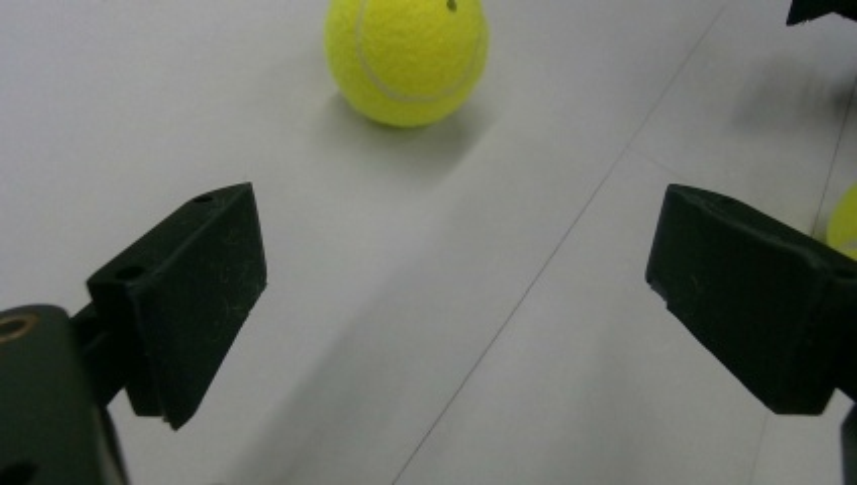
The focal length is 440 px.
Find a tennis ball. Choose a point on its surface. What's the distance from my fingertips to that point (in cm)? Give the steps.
Where the fingertips would meet: pixel (447, 223), depth: about 10.8 cm
Tennis ball: pixel (405, 45), depth: about 15.1 cm
Ahead = object depth - fingertip depth = 15.1 - 10.8 = 4.3 cm
Right of the fingertips: about -1.3 cm
Down from the fingertips: about -6.3 cm
Distance = sqrt(ahead^2 + right^2 + down^2) = sqrt(4.3^2 + (-1.3)^2 + (-6.3)^2) = 7.7 cm
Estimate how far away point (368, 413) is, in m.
0.13
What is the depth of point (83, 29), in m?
0.20
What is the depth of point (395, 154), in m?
0.19
